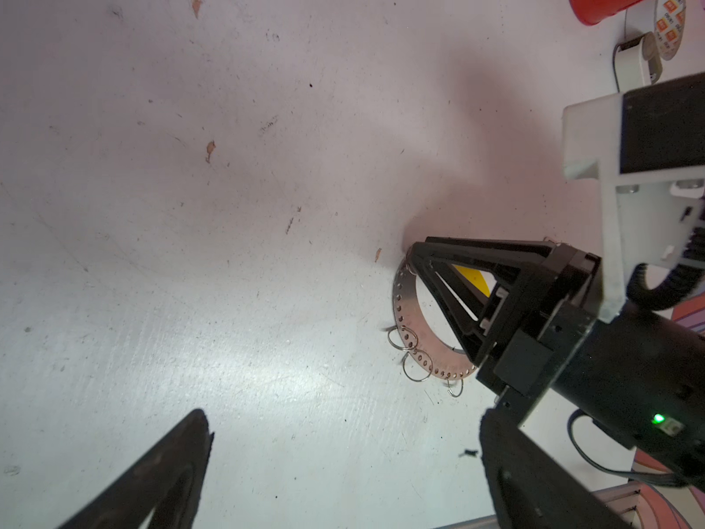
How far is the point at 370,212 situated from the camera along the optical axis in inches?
8.18

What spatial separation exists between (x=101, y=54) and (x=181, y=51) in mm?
33

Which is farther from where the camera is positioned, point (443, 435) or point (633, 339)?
point (443, 435)

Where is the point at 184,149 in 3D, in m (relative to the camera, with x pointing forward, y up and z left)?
(0.148, 0.055, 0.086)

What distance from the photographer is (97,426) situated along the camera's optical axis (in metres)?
0.14

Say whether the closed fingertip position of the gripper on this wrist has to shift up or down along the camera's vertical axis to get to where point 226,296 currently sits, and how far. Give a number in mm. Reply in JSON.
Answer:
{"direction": "up", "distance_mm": 32}

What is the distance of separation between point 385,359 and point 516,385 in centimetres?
10.3

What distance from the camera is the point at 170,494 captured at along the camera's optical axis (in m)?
0.08

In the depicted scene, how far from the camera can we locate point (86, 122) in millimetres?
128

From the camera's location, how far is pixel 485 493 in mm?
325

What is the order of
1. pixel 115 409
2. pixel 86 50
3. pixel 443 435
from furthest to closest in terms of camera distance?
pixel 443 435, pixel 115 409, pixel 86 50

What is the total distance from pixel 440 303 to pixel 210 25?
196mm

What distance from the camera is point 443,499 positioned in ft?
0.95

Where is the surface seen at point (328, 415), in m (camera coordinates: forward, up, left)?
(0.213, -0.100, 0.018)

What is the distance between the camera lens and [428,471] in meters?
0.28

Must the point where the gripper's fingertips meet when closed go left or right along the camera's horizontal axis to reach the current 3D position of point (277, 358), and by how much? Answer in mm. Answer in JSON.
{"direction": "left", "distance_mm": 44}

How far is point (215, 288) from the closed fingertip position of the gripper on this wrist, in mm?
107

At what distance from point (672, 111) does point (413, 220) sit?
0.453 ft

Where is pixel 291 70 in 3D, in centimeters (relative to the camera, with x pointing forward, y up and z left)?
(16.9, 10.5, 3.5)

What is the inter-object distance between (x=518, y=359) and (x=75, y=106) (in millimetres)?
228

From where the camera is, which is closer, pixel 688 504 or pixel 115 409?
pixel 115 409

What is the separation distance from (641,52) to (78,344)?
53.7 centimetres

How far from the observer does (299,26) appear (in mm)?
168

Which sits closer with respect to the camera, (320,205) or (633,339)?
(633,339)

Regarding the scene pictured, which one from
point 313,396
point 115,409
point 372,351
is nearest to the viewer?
point 115,409

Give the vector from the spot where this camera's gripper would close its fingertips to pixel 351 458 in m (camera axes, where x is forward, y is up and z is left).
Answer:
(0.133, -0.089, -0.003)

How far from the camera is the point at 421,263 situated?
0.676 feet
